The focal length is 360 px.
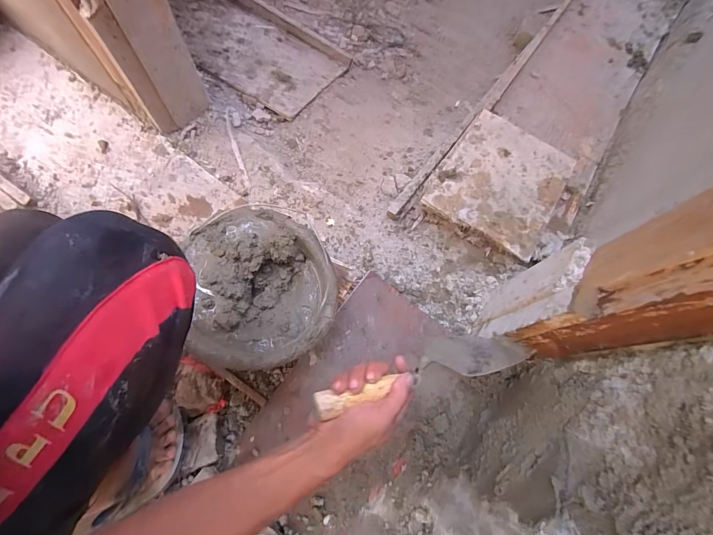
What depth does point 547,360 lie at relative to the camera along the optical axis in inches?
20.75

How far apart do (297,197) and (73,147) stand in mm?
475

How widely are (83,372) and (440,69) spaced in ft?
3.782

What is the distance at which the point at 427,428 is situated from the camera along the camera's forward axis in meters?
0.629

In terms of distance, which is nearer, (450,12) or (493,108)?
(493,108)

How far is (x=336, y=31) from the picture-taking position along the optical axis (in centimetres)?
111.0

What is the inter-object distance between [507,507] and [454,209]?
0.507m

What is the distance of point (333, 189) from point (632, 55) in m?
0.959

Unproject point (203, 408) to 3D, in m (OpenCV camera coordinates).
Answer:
(-0.265, 0.243, 0.627)

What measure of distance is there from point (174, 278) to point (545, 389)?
1.527 ft

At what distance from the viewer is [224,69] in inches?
36.24

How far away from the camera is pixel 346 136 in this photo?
913 millimetres

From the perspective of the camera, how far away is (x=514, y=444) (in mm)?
459

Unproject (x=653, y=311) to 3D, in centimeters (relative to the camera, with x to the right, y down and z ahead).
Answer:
(25.8, 3.9, 31.6)

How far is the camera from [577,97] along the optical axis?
0.961 metres

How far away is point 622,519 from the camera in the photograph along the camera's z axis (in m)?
0.274

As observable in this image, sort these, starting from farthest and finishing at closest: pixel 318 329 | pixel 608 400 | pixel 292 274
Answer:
1. pixel 292 274
2. pixel 318 329
3. pixel 608 400

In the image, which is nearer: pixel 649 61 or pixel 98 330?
pixel 98 330

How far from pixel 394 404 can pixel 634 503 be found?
21.5 cm

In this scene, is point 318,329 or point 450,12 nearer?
point 318,329

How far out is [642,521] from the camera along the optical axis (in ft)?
0.853

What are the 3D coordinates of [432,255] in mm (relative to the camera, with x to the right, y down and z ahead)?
(161, -26, 773)

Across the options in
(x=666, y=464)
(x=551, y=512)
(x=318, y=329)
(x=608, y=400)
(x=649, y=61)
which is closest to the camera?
(x=666, y=464)
